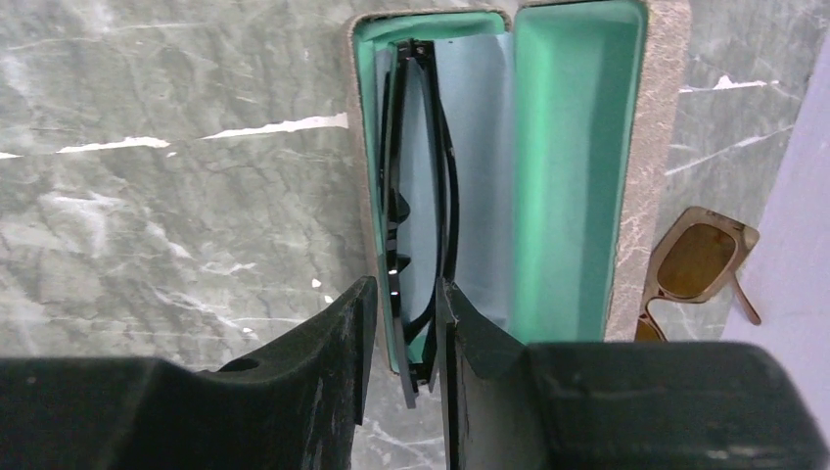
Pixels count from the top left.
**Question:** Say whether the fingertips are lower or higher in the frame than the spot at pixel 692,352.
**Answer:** In the frame, the fingertips appear higher than the spot at pixel 692,352.

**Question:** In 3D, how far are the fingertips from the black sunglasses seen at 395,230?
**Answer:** That's about 2.4 cm.

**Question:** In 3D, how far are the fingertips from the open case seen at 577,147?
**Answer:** That's about 8.3 cm.

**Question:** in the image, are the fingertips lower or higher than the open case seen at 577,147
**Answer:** In the image, the fingertips appear lower than the open case seen at 577,147.

